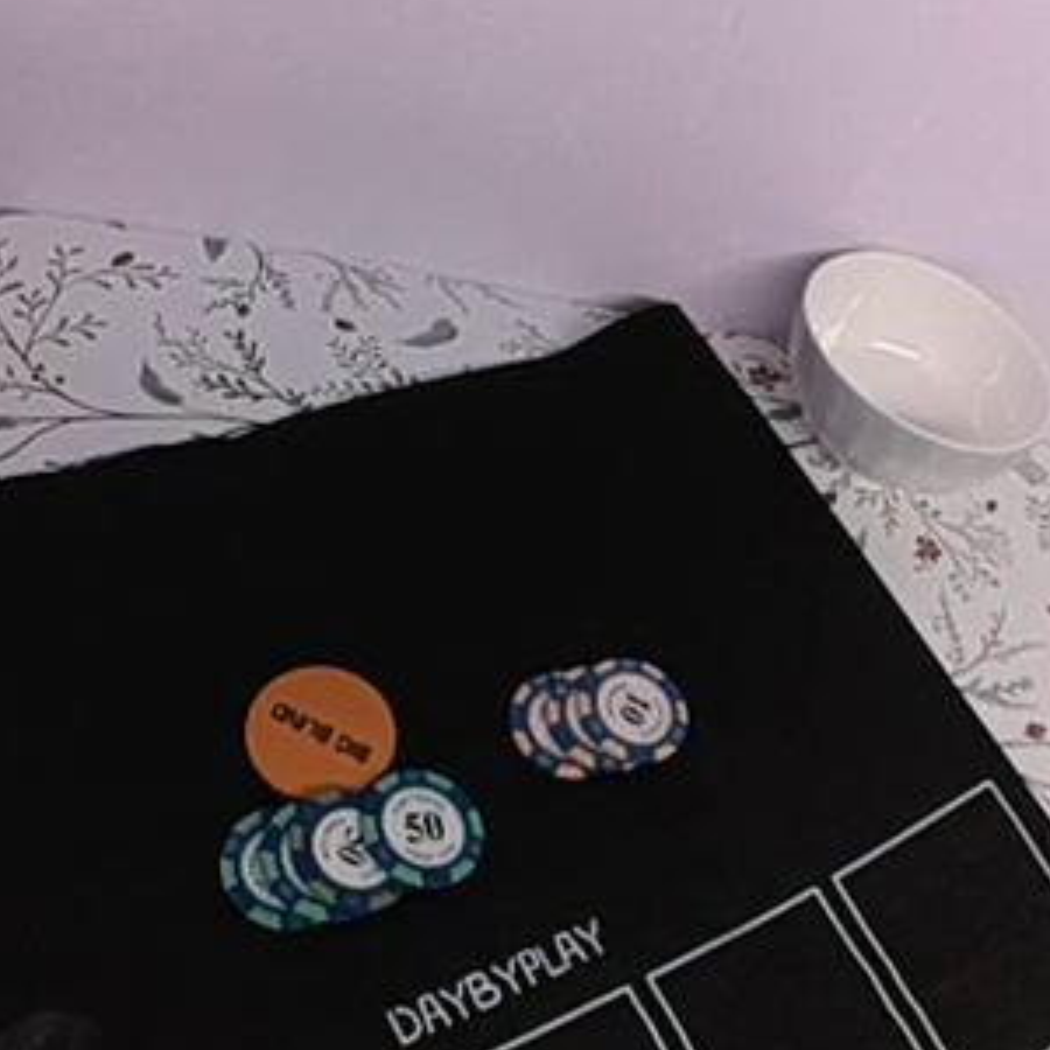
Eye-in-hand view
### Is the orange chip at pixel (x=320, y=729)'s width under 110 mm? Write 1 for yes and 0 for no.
1

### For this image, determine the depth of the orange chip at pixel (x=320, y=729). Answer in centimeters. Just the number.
37.1

